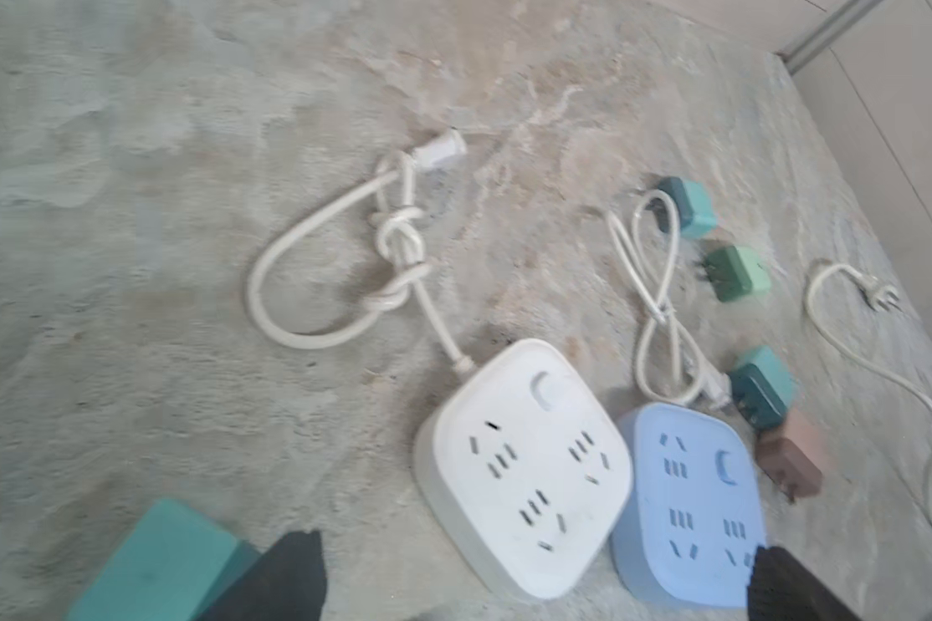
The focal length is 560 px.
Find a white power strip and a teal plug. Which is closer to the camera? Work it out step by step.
White power strip: pixel (522, 460), depth: about 26.8 cm
Teal plug: pixel (761, 380), depth: about 41.1 cm
Depths: 26.8 < 41.1
Answer: white power strip
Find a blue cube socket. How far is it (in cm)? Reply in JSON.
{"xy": [689, 533], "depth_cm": 30.4}
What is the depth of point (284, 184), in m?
0.30
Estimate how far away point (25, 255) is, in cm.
22.6
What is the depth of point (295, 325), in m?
0.27
